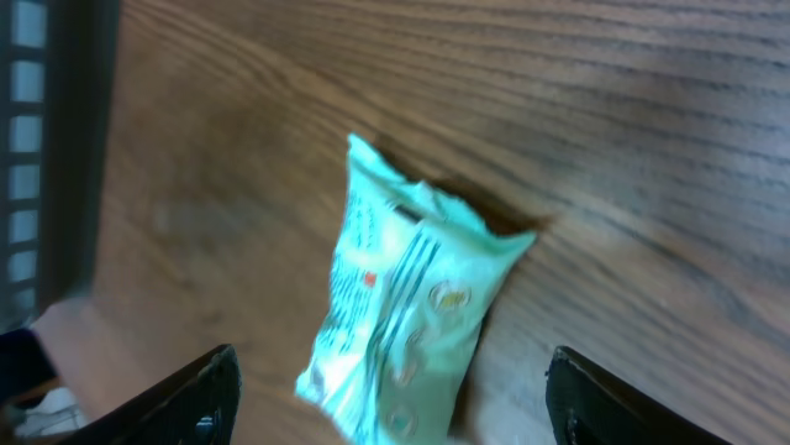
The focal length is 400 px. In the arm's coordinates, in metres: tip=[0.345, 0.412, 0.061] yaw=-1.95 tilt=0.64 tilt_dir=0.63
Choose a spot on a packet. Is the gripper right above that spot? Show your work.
Packet: pixel (401, 328)
Where the gripper would land: (473, 306)
Offset right in the picture ≈ -0.022 m
Offset up in the picture ≈ -0.009 m
Picture right, in the arm's axes = (cos(yaw), sin(yaw)) = (cos(-1.95), sin(-1.95)) = (-0.370, -0.929)
Picture up, in the arm's axes = (-sin(yaw), cos(yaw)) = (0.929, -0.370)
Move = offset right * picture right + offset up * picture up = -0.022 * (-0.370, -0.929) + (-0.009) * (0.929, -0.370) = (0.000, 0.024) m
Target = tip + move = (0.345, 0.412) + (0.000, 0.024) = (0.345, 0.436) m
Distance to move = sqrt(0.000^2 + 0.024^2) = 0.024 m
Lined up (within 0.02 m)? 0.024 >= 0.02, so no
